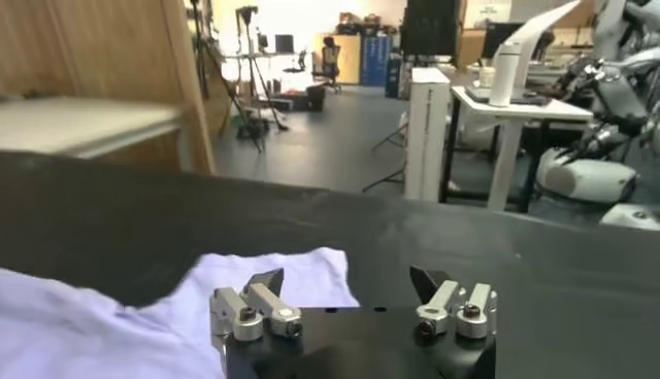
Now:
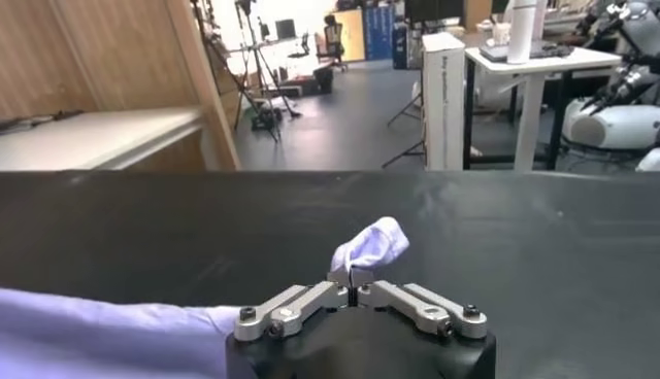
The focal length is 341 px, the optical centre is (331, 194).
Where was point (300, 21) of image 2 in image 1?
[299, 38]
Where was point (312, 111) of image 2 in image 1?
[301, 127]
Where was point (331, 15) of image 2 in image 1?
[330, 37]
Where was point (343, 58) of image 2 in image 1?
[338, 79]
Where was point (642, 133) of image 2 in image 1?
[609, 188]
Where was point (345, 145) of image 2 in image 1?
[328, 164]
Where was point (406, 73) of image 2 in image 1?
[397, 102]
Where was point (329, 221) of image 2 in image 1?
[288, 237]
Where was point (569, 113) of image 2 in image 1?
[544, 161]
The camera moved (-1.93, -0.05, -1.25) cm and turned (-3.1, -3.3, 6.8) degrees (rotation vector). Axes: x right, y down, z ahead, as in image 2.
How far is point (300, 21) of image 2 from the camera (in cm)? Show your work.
Same point in image 1: (299, 38)
Lens distortion: small
With the camera's turn undone = (299, 38) rotated by (3.1, 3.3, -6.8) degrees = (298, 20)
Shift in x = 298 − 300 = -2 px, too small to triangulate
Depth by eye ≈ 578.3 cm
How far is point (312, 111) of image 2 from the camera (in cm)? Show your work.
Same point in image 1: (301, 127)
Lens distortion: small
With the camera's turn undone = (301, 127) rotated by (3.1, 3.3, -6.8) degrees = (312, 111)
Shift in x = 312 − 312 = 0 px, too small to triangulate
Depth by eye ≈ 416.8 cm
